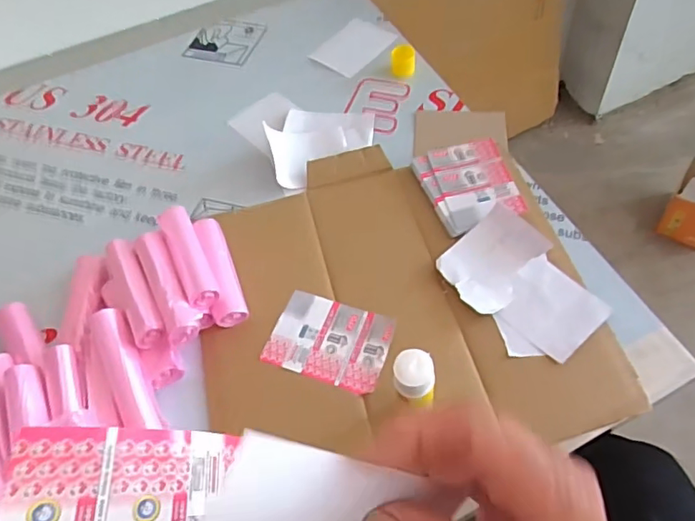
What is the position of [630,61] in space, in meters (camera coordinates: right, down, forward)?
(0.616, -0.433, 1.142)

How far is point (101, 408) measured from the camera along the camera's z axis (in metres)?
0.47

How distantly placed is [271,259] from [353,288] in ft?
0.30

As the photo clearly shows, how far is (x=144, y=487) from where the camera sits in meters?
0.23

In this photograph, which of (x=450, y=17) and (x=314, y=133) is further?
(x=450, y=17)

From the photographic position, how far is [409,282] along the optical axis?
537mm

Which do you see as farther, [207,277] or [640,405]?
[207,277]

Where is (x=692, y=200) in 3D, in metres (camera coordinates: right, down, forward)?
(0.637, -0.110, 0.961)

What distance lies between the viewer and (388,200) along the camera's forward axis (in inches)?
23.48

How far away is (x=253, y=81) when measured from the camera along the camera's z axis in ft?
2.38

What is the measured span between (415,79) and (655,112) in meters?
0.85

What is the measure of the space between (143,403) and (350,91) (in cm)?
44.1

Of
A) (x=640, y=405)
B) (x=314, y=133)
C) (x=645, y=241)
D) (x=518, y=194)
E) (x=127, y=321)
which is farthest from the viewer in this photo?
(x=645, y=241)

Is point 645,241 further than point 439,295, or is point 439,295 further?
point 645,241

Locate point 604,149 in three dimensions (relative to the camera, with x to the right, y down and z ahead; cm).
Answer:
(59.4, -25.8, 122.0)

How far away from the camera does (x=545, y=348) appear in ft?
1.56

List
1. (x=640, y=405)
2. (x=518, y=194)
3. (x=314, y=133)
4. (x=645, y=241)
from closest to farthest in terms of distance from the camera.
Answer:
(x=640, y=405) < (x=518, y=194) < (x=314, y=133) < (x=645, y=241)

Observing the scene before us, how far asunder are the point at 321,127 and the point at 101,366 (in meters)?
0.35

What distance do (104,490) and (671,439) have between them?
86.4cm

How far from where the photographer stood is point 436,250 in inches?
21.74

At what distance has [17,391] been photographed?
1.529 ft

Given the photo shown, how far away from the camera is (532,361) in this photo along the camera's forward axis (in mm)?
472
